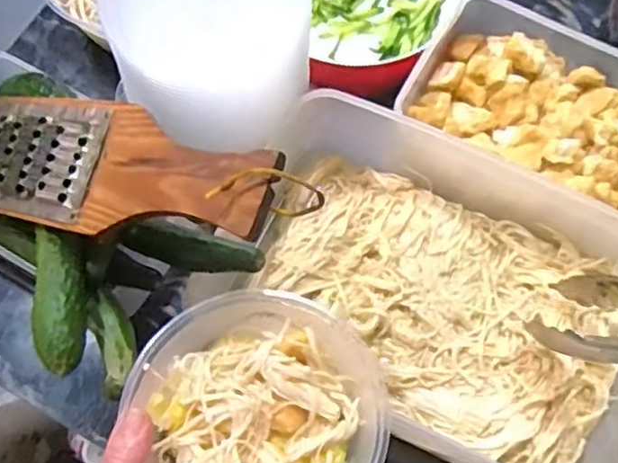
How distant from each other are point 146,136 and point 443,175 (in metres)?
0.265

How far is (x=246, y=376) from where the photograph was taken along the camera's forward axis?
375mm

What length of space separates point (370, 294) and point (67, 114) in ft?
0.838

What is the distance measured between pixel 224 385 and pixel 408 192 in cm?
26.2

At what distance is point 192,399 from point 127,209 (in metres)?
0.118

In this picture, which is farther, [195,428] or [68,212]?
[68,212]

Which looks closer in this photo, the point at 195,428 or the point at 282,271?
the point at 195,428

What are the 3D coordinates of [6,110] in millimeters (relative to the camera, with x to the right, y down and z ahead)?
(-221, -86, 491)

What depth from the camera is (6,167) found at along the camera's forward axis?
453 millimetres

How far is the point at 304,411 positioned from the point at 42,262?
0.199m

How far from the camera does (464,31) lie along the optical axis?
0.616 meters

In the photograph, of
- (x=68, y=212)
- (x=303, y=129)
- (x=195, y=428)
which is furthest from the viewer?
(x=303, y=129)

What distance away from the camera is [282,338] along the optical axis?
1.255 feet

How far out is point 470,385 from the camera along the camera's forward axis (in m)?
0.489

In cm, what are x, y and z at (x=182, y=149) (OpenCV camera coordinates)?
(-7.3, -4.4, 38.1)

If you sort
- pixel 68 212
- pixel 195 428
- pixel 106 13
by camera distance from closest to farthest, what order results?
1. pixel 195 428
2. pixel 68 212
3. pixel 106 13

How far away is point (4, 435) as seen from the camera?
1010 millimetres

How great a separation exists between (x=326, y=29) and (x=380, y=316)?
30.0 cm

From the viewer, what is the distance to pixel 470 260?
0.542 meters

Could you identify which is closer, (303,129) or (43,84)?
(43,84)

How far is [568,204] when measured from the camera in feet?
1.719

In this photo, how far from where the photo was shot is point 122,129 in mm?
412

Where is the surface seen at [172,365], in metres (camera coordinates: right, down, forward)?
(-0.081, 0.080, 0.377)
